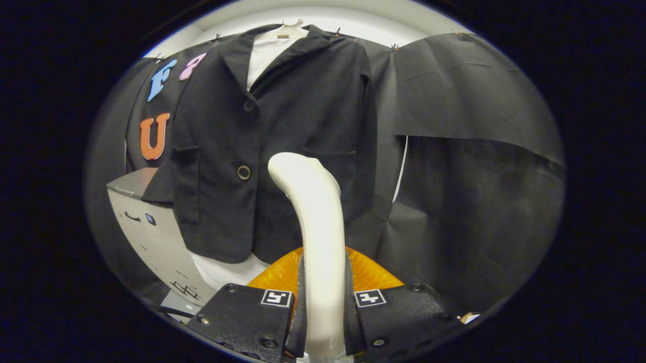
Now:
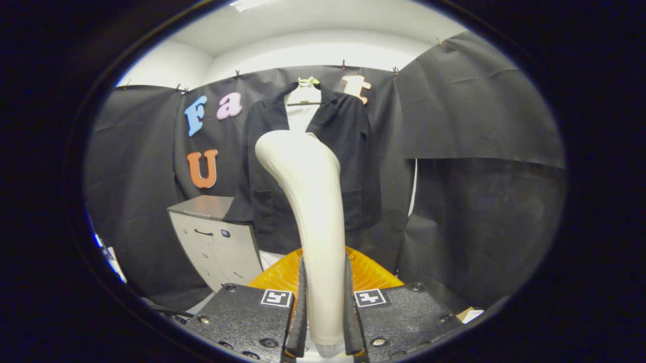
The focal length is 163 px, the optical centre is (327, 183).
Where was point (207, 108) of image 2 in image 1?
[173, 70]
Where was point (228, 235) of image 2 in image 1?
[153, 221]
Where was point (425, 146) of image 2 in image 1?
[425, 123]
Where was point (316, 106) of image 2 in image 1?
[299, 38]
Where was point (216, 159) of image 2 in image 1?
[166, 124]
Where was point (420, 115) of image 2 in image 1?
[421, 88]
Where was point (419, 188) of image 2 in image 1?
[407, 171]
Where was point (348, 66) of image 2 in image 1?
[343, 34]
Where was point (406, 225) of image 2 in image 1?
[389, 215]
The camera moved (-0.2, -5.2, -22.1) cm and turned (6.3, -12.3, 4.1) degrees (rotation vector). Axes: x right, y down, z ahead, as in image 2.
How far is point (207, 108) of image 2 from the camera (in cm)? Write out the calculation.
Same point in image 1: (173, 70)
Lens distortion: too large to triangulate
Depth by eye ≈ 76.6 cm
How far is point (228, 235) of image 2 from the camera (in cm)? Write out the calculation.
Same point in image 1: (153, 221)
Lens distortion: too large to triangulate
Depth by eye ≈ 49.4 cm
